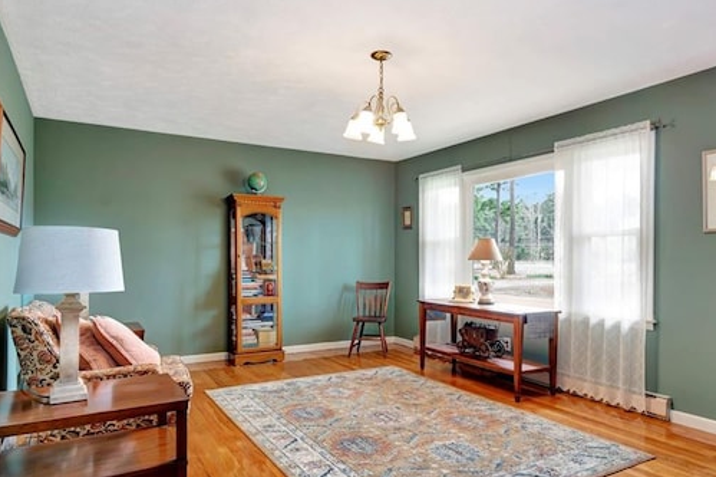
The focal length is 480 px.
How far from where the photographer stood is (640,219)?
3.57 m

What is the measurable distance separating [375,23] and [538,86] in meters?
1.58

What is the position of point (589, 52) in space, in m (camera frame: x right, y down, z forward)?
(1.42, -1.14, 2.98)

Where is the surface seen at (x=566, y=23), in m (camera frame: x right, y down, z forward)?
(1.12, -1.15, 2.61)

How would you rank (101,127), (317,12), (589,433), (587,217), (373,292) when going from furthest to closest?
(373,292) → (101,127) → (587,217) → (589,433) → (317,12)

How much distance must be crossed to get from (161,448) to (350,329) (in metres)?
4.11

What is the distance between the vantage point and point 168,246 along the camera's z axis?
508 centimetres

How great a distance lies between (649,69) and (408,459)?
9.74ft

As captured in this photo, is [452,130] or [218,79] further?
[452,130]

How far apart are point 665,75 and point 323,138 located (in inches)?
125

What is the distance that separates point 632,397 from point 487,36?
9.12 ft

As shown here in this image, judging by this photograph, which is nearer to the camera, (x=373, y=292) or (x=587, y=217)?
(x=587, y=217)

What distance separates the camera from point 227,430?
3163 millimetres

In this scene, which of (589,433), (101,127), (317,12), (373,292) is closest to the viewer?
(317,12)

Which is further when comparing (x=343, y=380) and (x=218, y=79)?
(x=343, y=380)

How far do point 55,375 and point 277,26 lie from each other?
2043mm

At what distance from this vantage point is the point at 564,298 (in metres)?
4.09

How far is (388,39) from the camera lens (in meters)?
2.81

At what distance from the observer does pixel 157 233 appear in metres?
5.04

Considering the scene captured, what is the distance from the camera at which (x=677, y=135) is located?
341cm

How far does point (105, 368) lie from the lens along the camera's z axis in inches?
101

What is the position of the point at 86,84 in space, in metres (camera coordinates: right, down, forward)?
(-2.01, -1.14, 3.63)

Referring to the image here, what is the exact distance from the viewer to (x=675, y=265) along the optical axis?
11.1 ft
